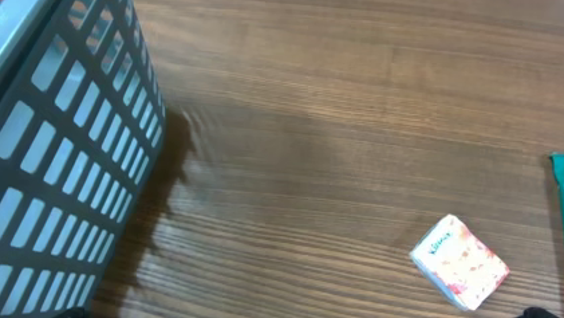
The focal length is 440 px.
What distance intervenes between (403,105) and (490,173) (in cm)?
11.6

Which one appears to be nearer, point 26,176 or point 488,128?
point 26,176

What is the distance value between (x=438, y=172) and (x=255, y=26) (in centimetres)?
26.0

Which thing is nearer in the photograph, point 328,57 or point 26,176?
point 26,176

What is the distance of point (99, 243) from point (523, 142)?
0.42 metres

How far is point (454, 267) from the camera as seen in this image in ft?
1.25

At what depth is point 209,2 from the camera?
51.5 centimetres

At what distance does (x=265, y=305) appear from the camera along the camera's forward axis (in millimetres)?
401

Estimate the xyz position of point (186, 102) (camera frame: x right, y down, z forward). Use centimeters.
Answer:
(-10.0, -5.9, 47.2)

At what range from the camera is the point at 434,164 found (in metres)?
0.44

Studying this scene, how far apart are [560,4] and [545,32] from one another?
0.156 ft

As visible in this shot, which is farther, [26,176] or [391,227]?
[391,227]

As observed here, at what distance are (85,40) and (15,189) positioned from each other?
3.22 inches

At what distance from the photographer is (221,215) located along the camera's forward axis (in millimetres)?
430

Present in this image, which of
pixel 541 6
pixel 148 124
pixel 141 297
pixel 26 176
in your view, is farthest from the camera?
pixel 541 6

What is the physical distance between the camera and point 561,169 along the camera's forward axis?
0.42 m

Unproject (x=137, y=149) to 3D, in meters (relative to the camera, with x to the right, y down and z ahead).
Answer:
(-0.118, -0.007, 0.366)

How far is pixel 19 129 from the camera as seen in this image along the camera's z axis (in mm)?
202

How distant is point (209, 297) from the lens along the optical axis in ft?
1.33

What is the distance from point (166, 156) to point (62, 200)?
0.625 feet

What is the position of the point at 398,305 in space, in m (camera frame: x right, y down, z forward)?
(0.110, 0.137, 0.397)

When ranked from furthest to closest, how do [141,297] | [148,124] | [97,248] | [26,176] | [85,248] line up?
[141,297] > [148,124] > [97,248] > [85,248] > [26,176]

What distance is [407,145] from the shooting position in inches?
17.72
